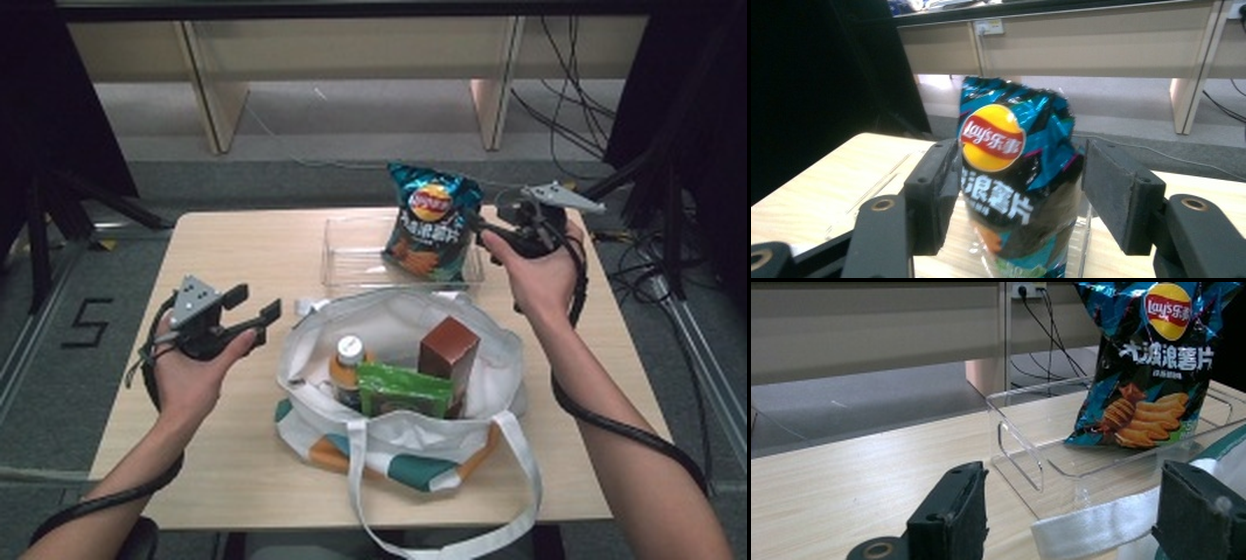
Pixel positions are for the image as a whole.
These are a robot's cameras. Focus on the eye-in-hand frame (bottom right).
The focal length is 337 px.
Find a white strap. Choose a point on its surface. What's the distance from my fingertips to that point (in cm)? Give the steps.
Where the fingertips would meet: pixel (1074, 483), depth ~ 11.4 cm
White strap: pixel (1090, 527), depth ~ 17.9 cm
Ahead = object depth - fingertip depth = 17.9 - 11.4 = 6.5 cm
Right of the fingertips ~ 1.4 cm
Down from the fingertips ~ 2.7 cm
Distance = sqrt(ahead**2 + right**2 + down**2) = sqrt(6.5**2 + 1.4**2 + 2.7**2) = 7.2 cm
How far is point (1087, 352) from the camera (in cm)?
187.4
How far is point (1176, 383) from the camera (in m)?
0.339
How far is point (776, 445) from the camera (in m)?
1.490
